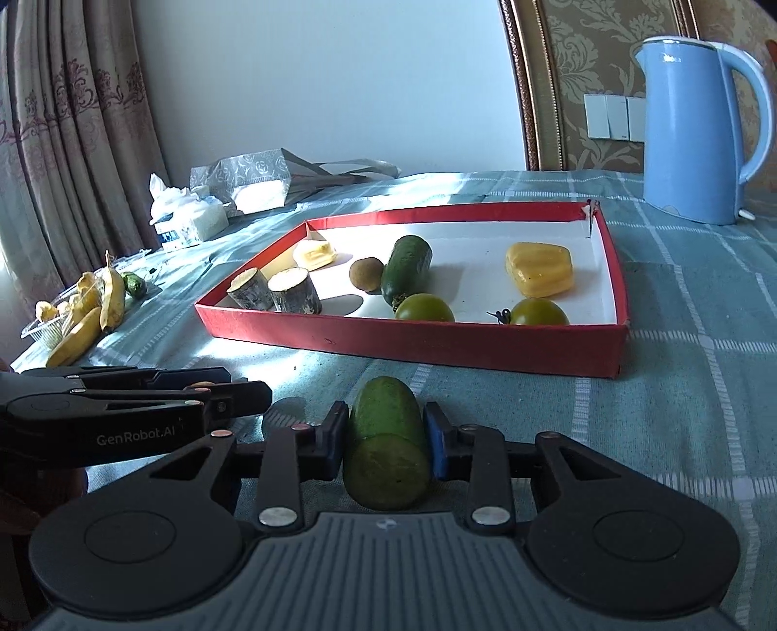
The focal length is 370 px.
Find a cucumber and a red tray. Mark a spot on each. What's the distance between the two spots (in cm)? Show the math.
Cucumber: pixel (406, 272), depth ≈ 25.4 cm
Red tray: pixel (578, 349), depth ≈ 16.0 cm
Difference in the image plane ≈ 9.3 cm
Depth difference = 25.4 − 16.0 = 9.4 cm
Total distance = √(difference in the image plane² + depth difference²) = √(9.3² + 9.4²) = 13.2 cm
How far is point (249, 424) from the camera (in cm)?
19.4
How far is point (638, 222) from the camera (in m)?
0.320
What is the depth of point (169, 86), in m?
0.919
